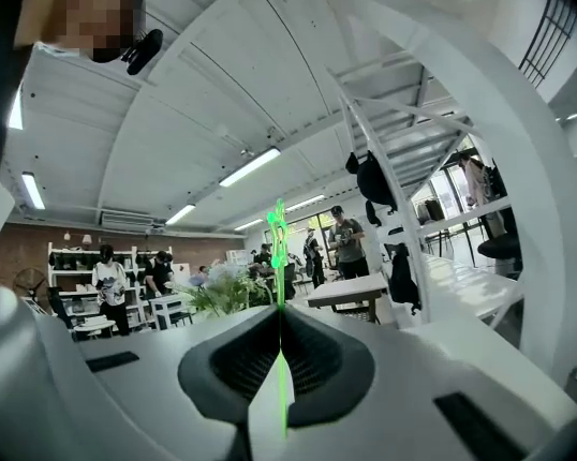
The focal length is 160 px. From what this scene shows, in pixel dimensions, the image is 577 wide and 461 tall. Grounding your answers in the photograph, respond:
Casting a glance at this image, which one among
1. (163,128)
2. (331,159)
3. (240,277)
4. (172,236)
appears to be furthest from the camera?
(172,236)

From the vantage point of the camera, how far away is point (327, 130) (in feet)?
7.83

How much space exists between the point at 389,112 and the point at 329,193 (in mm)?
4285

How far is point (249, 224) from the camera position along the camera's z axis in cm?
514.4

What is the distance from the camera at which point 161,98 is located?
4.085 feet

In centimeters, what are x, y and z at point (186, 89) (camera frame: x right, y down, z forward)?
(-116.6, -163.2, 128.8)

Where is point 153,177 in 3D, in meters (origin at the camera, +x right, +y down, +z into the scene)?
(-2.685, -1.048, 2.549)

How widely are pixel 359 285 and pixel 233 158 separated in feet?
9.63

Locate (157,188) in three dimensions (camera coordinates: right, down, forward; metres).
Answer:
(-2.925, -0.929, 2.916)

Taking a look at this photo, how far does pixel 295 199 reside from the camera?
518.0 cm

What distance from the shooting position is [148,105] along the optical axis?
1246 millimetres

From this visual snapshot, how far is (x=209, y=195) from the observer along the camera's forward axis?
3552 mm

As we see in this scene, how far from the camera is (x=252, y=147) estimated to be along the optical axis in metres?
2.71

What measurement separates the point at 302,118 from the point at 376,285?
2.56m

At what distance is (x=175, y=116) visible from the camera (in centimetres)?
157.6

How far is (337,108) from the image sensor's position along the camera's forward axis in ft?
7.24

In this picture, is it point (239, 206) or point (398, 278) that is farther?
point (239, 206)

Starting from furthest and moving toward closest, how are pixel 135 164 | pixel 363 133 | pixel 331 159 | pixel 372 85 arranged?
1. pixel 331 159
2. pixel 135 164
3. pixel 363 133
4. pixel 372 85

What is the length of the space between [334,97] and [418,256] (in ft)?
8.36

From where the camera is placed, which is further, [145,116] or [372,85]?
[145,116]

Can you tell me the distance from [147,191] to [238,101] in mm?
2934

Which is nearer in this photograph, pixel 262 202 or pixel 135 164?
pixel 135 164

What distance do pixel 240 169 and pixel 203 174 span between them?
1119mm
